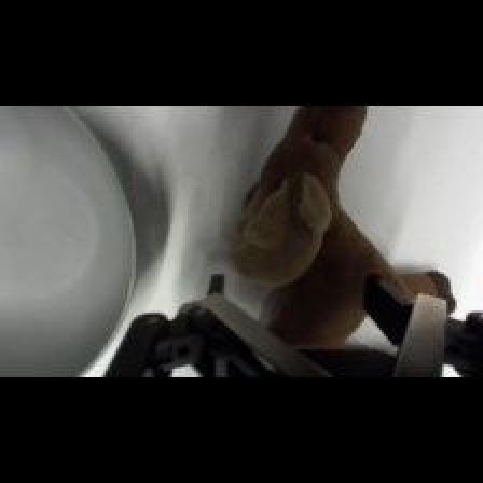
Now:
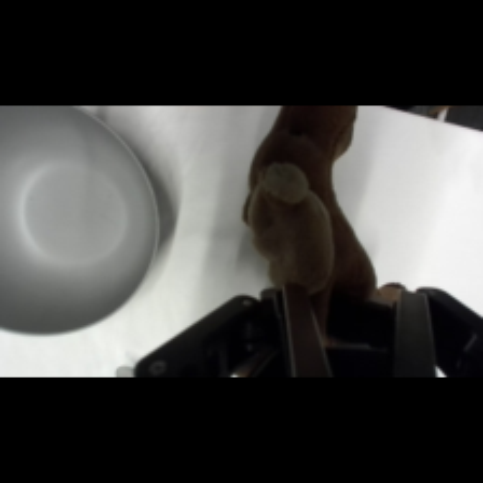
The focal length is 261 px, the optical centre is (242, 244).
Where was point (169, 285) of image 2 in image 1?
hidden
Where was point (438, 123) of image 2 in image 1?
out of view
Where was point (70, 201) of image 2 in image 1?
[17, 208]
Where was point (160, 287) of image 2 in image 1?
hidden
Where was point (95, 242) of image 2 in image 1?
[56, 264]
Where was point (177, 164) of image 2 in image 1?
[168, 158]
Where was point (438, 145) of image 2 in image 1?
out of view
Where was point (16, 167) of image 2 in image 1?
out of view
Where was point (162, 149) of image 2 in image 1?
[147, 136]
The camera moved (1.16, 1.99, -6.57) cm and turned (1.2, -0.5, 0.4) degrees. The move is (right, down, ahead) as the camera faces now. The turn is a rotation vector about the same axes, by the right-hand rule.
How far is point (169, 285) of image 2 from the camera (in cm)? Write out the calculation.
Same point in image 1: hidden, so can't triangulate
Depth by eye ≈ 26.1 cm
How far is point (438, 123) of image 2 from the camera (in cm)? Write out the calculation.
Same point in image 1: out of view, so can't triangulate
Depth by eye ≈ 26.0 cm
